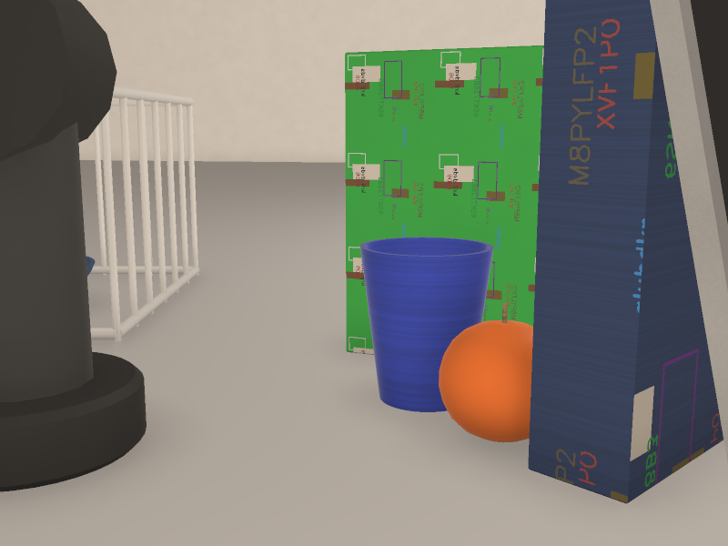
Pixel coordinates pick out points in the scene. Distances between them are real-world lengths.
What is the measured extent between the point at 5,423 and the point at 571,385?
0.253 metres

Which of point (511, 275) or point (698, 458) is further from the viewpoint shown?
point (511, 275)

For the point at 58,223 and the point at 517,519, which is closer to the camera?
the point at 517,519

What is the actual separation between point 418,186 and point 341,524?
272mm

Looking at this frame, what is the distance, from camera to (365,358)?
1.883 feet

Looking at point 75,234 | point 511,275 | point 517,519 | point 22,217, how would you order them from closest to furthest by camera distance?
point 517,519 → point 22,217 → point 75,234 → point 511,275

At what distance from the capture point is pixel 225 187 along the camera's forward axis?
2.158 metres

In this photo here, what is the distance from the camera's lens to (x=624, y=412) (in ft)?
1.136

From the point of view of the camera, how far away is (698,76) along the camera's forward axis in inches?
9.07

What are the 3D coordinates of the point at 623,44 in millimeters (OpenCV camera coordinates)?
(105, -92, 326)

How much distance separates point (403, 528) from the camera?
331 mm

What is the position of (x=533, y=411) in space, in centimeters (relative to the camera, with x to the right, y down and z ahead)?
(8.0, 6.5, 38.0)

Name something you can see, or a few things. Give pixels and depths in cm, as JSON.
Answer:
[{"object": "cup", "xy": [420, 310], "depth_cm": 44.7}]

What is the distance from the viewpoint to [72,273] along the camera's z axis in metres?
0.390

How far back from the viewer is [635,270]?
0.335m

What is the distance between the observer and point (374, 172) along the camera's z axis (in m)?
0.557

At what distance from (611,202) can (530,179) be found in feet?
0.602

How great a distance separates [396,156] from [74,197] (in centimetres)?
23.1
